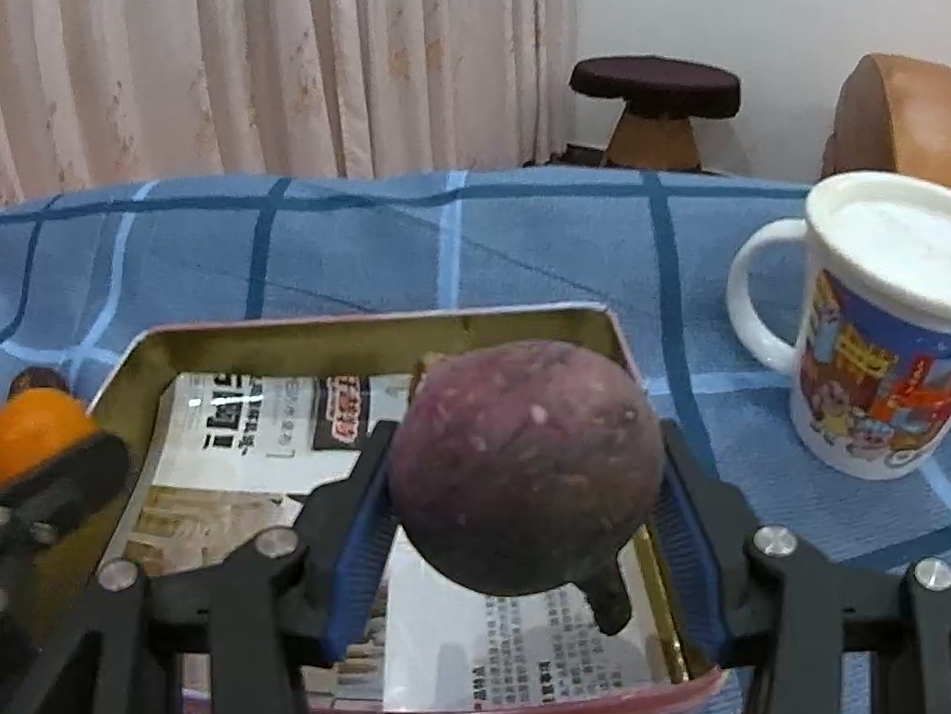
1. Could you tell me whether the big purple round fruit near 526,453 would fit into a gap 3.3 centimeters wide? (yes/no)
no
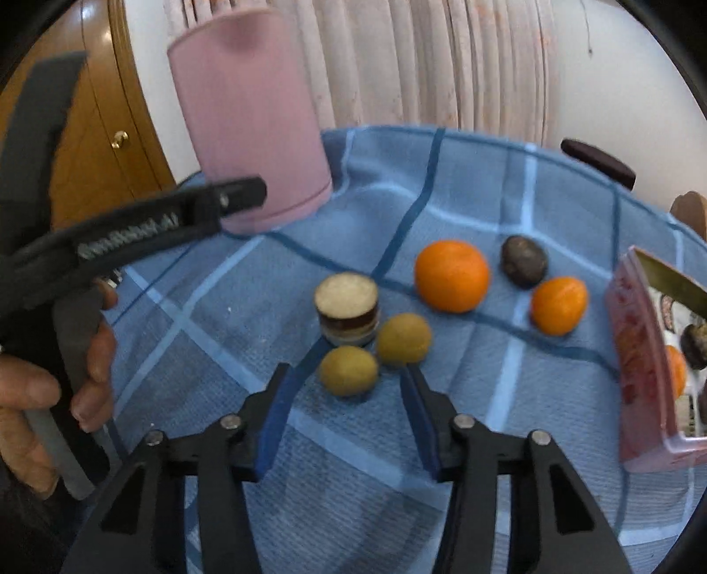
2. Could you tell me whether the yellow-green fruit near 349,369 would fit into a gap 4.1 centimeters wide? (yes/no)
yes
